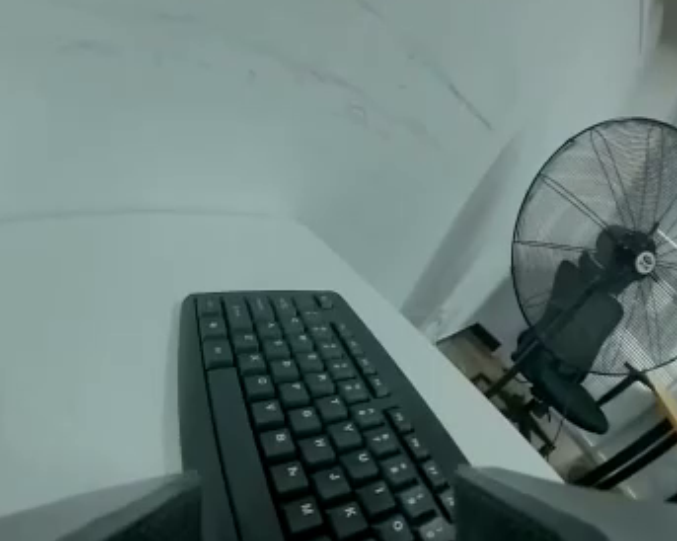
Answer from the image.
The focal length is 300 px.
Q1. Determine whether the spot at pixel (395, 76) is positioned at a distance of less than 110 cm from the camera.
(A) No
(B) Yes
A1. (B) Yes

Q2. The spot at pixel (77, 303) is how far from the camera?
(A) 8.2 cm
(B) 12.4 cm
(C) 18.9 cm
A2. (C) 18.9 cm

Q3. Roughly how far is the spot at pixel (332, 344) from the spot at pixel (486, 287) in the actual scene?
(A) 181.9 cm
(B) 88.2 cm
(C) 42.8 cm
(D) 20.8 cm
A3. (A) 181.9 cm

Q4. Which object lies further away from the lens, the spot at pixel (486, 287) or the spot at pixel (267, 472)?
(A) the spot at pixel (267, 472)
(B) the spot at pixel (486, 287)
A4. (B) the spot at pixel (486, 287)

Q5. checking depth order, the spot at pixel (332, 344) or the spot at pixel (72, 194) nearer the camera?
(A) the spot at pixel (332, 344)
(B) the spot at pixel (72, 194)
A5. (A) the spot at pixel (332, 344)

